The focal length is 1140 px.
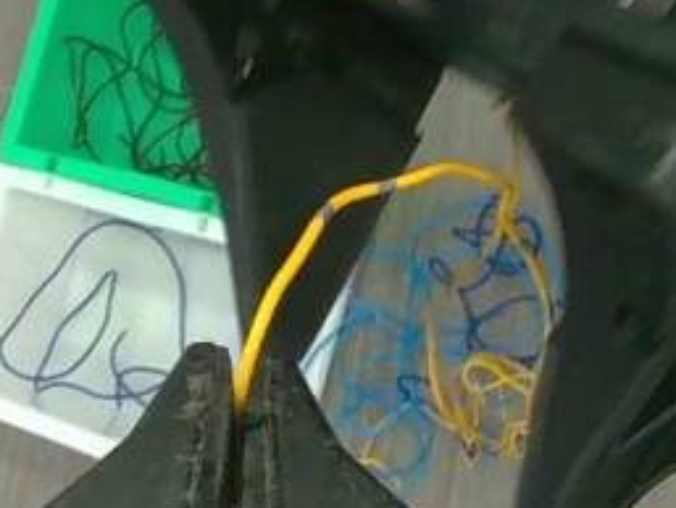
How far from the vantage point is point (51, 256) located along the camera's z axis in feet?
1.920

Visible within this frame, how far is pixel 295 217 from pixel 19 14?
0.484 meters

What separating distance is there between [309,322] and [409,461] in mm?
304

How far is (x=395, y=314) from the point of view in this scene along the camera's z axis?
55.9 cm

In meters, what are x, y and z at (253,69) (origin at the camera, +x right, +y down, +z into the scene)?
(-0.016, -0.034, 0.210)

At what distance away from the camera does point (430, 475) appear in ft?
1.782

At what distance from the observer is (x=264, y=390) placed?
12.6cm

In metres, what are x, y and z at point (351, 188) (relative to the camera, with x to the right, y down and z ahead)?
(0.002, -0.014, 0.247)

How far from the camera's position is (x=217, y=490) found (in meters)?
0.098

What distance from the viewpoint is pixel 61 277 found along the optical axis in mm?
598

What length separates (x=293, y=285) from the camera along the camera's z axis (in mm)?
246

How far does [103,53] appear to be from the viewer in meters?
0.604

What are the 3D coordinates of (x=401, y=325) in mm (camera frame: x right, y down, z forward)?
(29, 34, 557)

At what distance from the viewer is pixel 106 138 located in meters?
0.616
